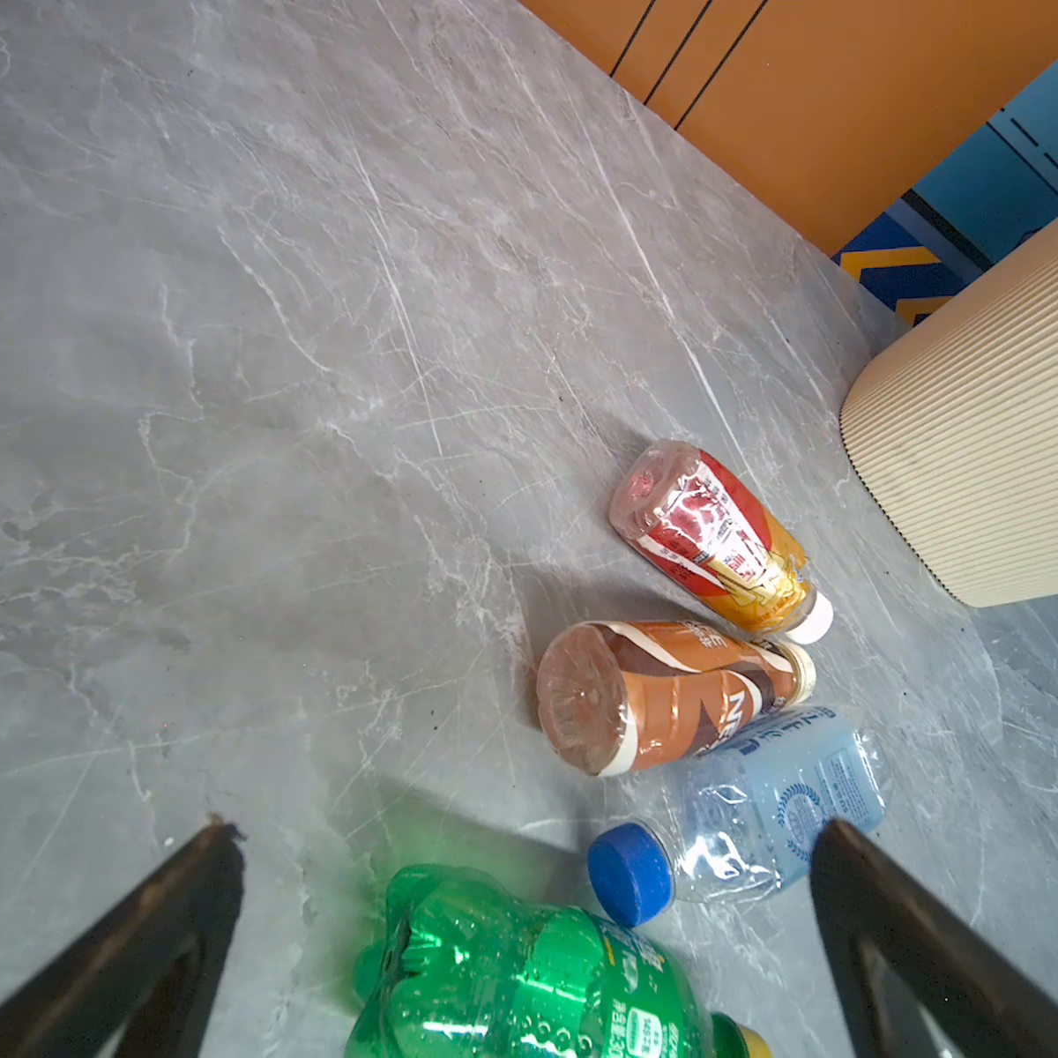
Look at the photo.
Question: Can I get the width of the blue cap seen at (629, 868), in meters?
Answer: 0.033 meters

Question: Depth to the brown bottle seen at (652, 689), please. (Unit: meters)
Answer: 0.233 meters

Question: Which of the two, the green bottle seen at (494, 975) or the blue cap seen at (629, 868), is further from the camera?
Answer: The blue cap

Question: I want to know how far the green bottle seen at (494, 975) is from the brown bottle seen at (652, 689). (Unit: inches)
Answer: 4.1 inches

